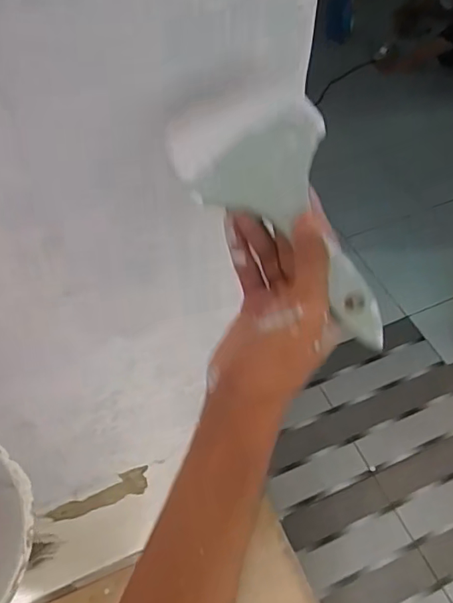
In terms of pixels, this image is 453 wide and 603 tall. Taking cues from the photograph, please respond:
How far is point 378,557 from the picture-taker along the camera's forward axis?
1.345 m

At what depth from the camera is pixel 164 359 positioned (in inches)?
24.52

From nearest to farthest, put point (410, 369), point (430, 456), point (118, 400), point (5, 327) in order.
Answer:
point (5, 327) → point (118, 400) → point (430, 456) → point (410, 369)

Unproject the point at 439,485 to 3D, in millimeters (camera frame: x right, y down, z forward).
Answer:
(620, 538, 1464)

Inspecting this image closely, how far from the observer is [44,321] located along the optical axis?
1.618 ft

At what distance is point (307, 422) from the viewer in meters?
1.578

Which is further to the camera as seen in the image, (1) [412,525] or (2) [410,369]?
(2) [410,369]

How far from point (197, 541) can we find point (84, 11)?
0.314 metres

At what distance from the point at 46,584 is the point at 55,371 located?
2.759 feet

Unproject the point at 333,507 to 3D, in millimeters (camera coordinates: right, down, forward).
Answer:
(302, 580, 1417)

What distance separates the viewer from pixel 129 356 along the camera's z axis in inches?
23.41

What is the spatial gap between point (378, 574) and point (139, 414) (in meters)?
0.981

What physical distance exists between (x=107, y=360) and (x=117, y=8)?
1.236ft

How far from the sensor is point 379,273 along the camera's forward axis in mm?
2003

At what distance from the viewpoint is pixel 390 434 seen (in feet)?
5.124

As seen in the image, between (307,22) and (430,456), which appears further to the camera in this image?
(430,456)

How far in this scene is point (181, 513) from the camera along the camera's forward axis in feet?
0.990

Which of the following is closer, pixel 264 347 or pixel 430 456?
pixel 264 347

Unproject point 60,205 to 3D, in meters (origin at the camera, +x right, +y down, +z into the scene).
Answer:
(-0.124, -0.071, 0.378)

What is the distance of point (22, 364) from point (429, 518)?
1.301 m

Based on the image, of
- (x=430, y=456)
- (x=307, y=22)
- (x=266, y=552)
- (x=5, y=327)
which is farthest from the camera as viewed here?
(x=430, y=456)

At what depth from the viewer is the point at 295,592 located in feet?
4.068

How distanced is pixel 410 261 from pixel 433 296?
8.11 inches
